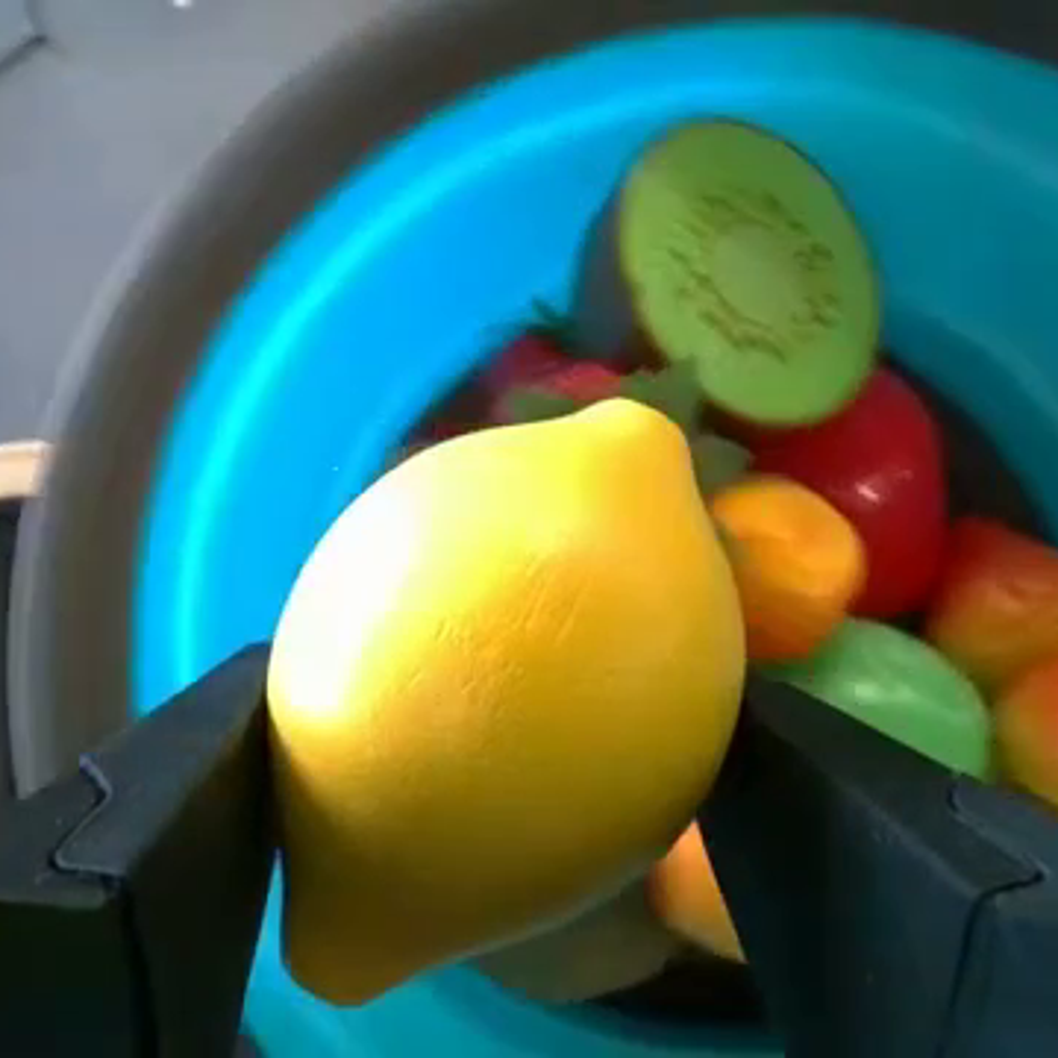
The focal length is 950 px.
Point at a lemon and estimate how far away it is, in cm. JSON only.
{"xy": [506, 671], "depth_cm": 7.7}
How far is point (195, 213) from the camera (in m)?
0.132
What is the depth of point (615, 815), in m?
0.080
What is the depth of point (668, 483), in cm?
8.4
